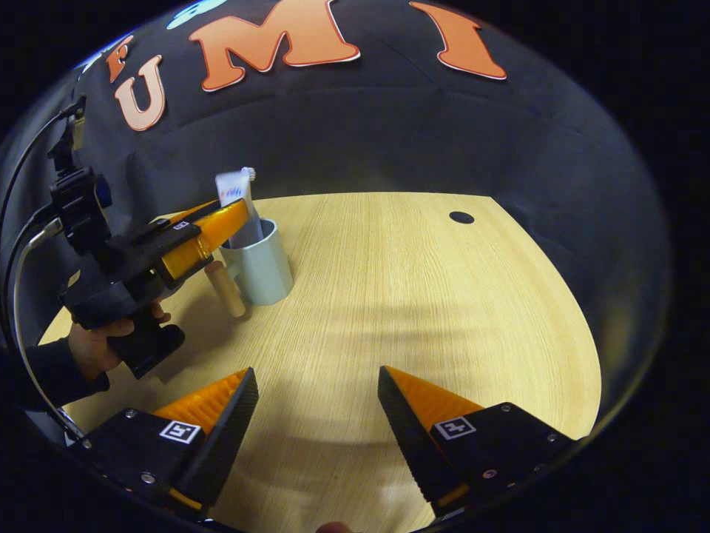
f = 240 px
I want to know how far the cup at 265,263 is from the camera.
0.267 meters

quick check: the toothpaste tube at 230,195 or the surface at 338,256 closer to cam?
the toothpaste tube at 230,195

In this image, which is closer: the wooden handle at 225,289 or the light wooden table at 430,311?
the wooden handle

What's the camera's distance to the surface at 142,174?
0.530 meters

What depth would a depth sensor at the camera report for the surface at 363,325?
0.268 meters

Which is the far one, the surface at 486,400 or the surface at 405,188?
the surface at 405,188

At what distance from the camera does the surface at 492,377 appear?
0.199 meters

